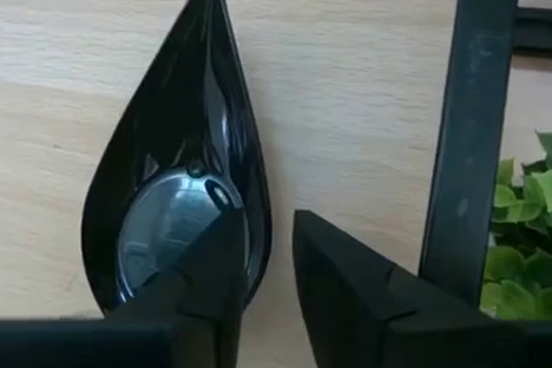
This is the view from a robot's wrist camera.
Sideways direction to move the gripper toward the black shelf post at [475, 93]?
[1] left [2] right
Answer:
[2] right
For the black shelf post at [475, 93] to end up at the teardrop plate at [184, 162], does it shift right or left?
[1] left [2] right
Answer:
[1] left
Where is the black shelf post at [475, 93] vertically in the frame compared to the teardrop plate at [184, 162], up or down?
[1] down [2] up
Answer:
[2] up
